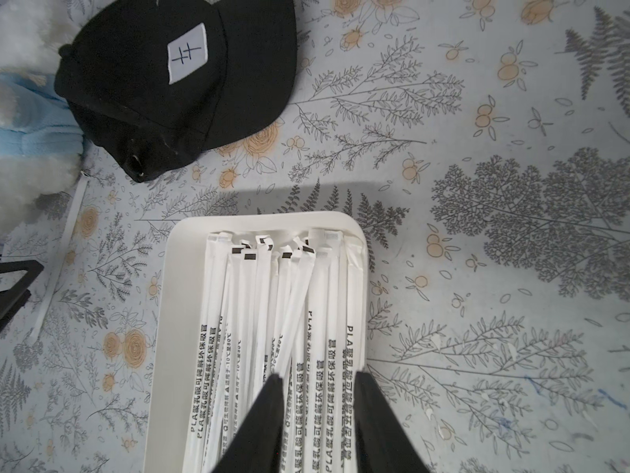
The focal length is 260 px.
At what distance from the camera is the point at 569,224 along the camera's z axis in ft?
0.553

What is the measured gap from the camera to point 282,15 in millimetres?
246

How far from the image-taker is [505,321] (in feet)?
0.575

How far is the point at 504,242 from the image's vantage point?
7.12 inches

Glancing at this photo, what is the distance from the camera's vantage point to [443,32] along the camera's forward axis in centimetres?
21.2

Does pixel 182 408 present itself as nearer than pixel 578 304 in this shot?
No

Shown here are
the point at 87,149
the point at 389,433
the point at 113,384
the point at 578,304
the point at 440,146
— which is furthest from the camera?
the point at 87,149

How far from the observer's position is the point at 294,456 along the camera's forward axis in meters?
0.210

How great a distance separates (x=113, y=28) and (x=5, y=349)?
1.489 feet

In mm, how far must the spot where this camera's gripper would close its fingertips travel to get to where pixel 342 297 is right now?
121

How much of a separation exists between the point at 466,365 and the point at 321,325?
0.106 m

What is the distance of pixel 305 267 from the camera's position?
0.745 feet

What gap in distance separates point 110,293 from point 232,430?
225 mm

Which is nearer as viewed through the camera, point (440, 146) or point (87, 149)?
point (440, 146)

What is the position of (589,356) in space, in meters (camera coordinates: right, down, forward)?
(0.166, 0.068, 0.158)

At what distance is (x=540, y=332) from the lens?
0.551 ft

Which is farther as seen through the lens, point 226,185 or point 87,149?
point 87,149

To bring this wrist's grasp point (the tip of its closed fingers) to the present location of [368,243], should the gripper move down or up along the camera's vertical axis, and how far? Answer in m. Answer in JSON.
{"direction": "up", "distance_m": 0.045}

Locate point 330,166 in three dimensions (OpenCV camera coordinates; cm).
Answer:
(1.4, -5.8, 23.6)

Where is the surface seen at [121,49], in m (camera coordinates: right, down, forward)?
(-0.197, -0.177, 0.273)

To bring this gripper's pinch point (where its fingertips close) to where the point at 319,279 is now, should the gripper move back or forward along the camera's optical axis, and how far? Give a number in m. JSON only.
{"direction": "forward", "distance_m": 0.127}

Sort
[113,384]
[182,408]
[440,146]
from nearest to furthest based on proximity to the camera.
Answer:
[440,146]
[182,408]
[113,384]

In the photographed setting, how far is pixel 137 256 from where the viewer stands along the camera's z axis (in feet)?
1.044

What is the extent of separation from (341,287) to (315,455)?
0.397 feet

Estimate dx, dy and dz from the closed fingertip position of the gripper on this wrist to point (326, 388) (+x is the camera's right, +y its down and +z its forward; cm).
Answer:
(0.7, 6.2, 11.5)

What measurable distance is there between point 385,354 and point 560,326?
0.111 metres

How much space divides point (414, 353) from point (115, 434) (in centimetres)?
33.9
